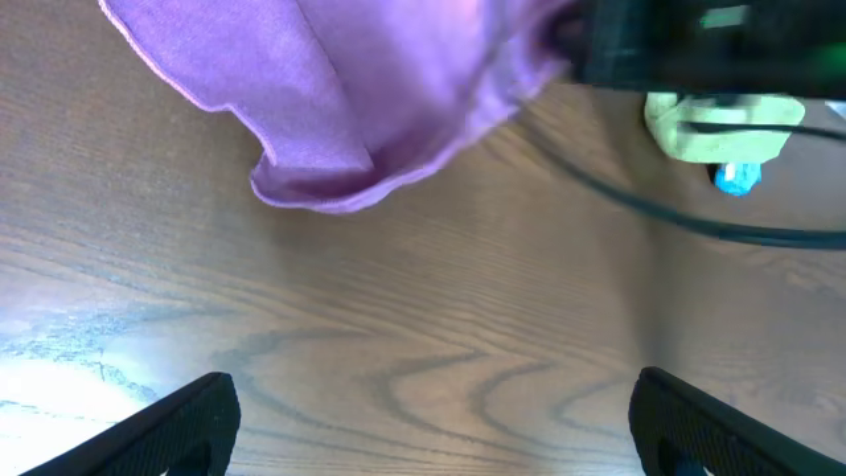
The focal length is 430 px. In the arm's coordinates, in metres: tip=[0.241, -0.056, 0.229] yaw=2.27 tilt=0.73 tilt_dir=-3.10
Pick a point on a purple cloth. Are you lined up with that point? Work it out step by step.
Purple cloth: at (368, 83)
Going straight down, the gripper lands at: (261, 313)
Offset right in the image ≈ 0.068 m
Offset up in the image ≈ 0.178 m
Image right, in the arm's axes = (cos(yaw), sin(yaw)) = (cos(2.27), sin(2.27)) = (-0.644, 0.765)
Image up, in the arm's axes = (-sin(yaw), cos(yaw)) = (-0.765, -0.644)
Move = offset right × image right + offset up × image up = 0.068 × (-0.644, 0.765) + 0.178 × (-0.765, -0.644) = (-0.180, -0.063) m
Target = tip + move = (0.241, -0.056) + (-0.180, -0.063) = (0.061, -0.119) m
Length of the move = √((-0.180)² + (-0.063)²) = 0.191 m
Lined up (within 0.02 m)? 0.191 ≥ 0.02, so no
